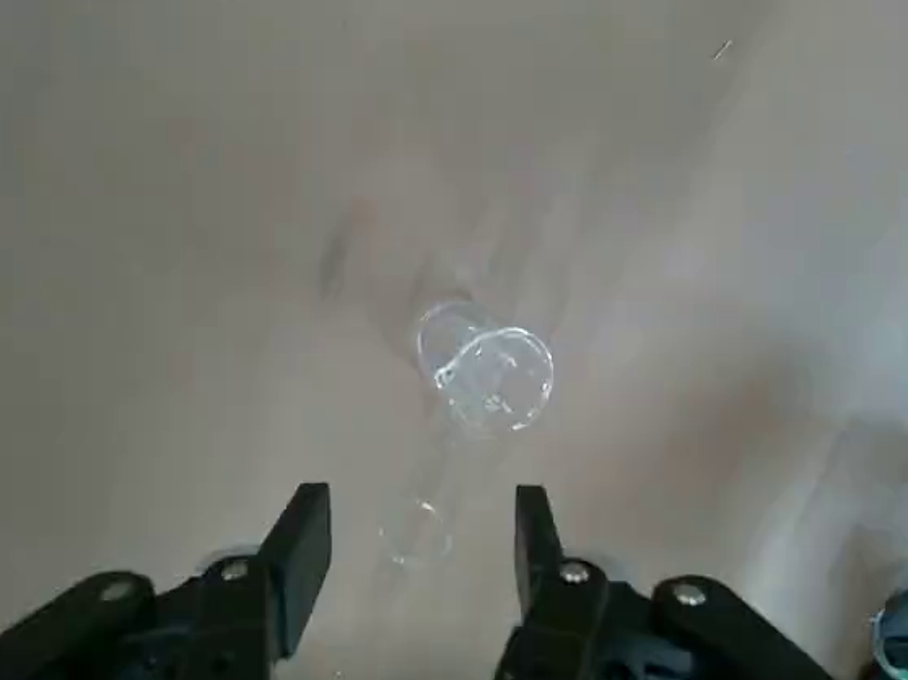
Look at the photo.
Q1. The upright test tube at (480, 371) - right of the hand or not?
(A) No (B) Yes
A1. B

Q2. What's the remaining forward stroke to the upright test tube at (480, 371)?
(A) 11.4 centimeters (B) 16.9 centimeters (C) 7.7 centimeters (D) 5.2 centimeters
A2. B

